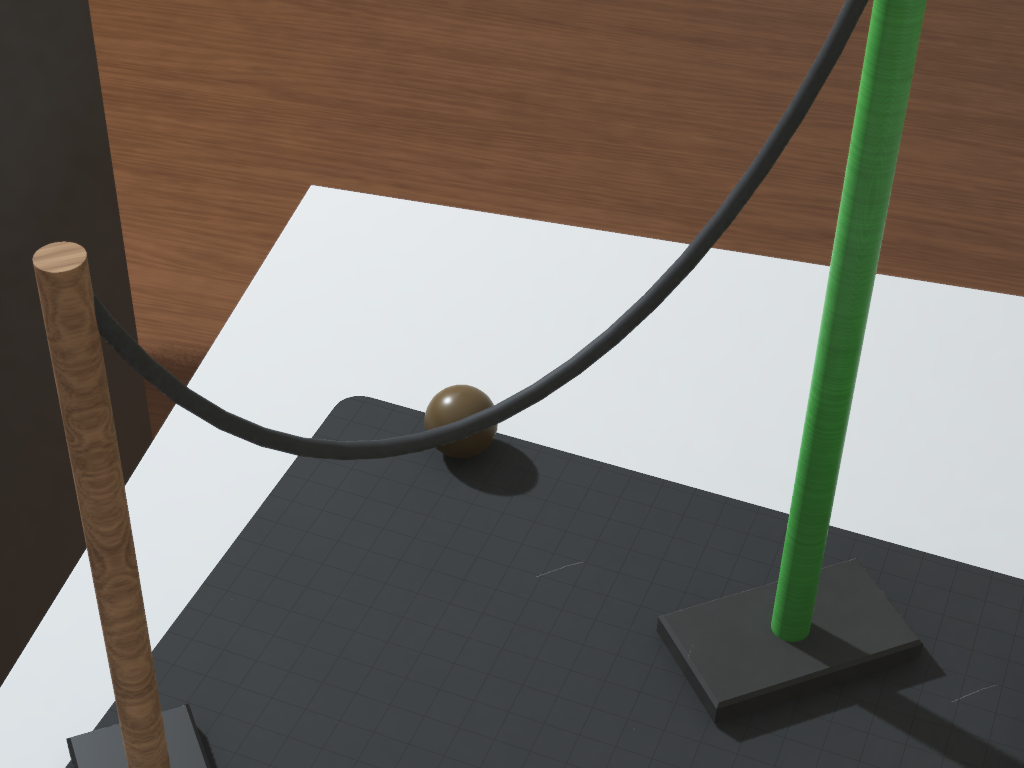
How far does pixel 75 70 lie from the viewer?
1.217 m

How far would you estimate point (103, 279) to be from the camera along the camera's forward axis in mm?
1322

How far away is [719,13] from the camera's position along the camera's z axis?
9.226 ft

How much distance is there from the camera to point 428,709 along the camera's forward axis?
0.887 metres

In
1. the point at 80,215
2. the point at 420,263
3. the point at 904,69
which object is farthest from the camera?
the point at 80,215

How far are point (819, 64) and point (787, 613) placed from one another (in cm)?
31.8

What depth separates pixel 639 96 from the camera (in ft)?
8.555

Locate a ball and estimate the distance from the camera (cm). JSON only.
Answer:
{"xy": [456, 409], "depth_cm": 100.5}

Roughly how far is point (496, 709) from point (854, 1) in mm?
400

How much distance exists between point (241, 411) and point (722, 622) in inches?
12.87

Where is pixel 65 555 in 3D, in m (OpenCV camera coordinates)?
(-0.339, 0.130, 1.341)

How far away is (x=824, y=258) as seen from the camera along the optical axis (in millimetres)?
2298

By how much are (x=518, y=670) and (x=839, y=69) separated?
1.944 m

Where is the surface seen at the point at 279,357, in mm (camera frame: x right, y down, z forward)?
(-145, -17, 1104)

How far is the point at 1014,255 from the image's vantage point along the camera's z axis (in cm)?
231.2

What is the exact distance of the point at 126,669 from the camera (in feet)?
2.409

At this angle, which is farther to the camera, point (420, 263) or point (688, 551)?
point (420, 263)

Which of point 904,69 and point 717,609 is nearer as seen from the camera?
point 904,69
